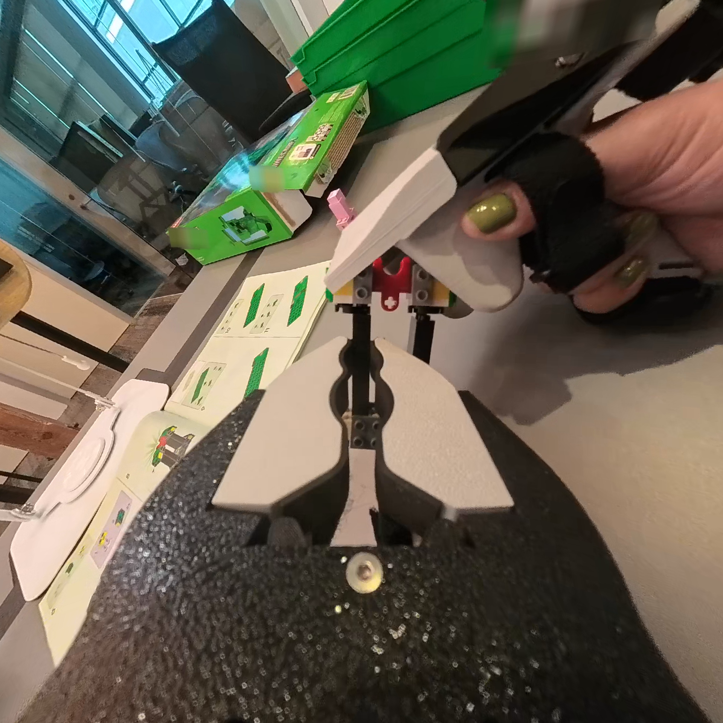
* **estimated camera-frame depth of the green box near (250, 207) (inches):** 15.5
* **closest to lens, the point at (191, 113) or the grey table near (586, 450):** grey table near (586, 450)
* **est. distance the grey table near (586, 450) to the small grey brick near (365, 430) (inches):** 3.8
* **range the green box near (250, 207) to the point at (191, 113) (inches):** 148.7
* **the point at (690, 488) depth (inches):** 4.3
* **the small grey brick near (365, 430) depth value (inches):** 5.3
